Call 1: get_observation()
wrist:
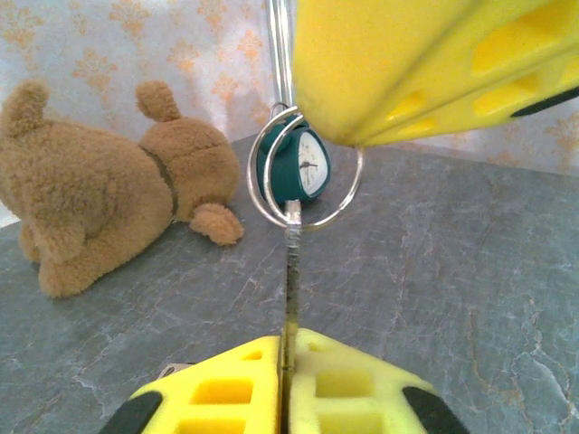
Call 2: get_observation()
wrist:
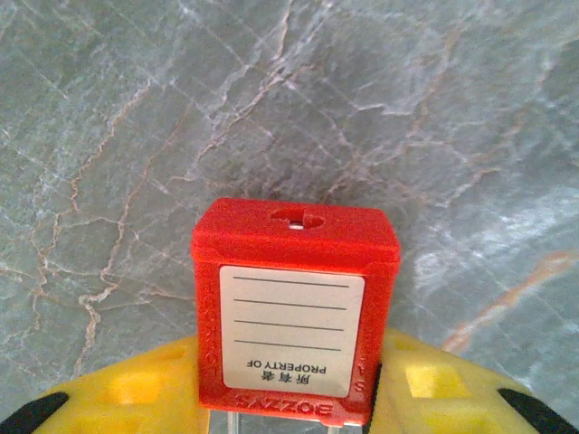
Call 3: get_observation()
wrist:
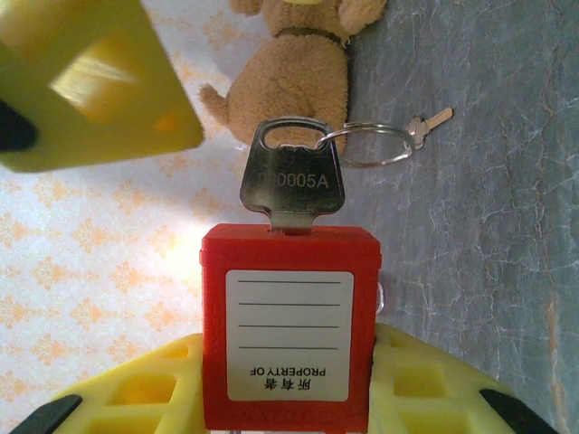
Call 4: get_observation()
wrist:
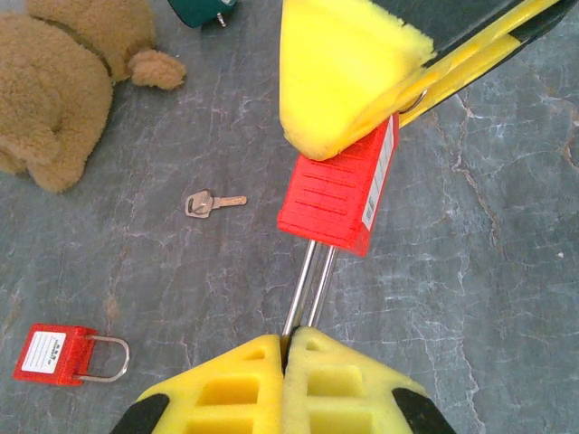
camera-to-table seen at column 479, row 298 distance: 20.7 centimeters
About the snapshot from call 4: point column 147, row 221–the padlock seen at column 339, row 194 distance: 25.3 centimeters
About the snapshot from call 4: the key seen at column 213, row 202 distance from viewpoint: 28.9 centimeters
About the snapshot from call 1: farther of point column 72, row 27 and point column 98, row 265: point column 72, row 27
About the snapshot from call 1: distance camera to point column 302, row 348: 7.8 centimeters
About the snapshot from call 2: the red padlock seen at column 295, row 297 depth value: 7.1 centimeters
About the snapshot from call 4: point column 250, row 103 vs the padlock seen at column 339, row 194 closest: the padlock seen at column 339, row 194
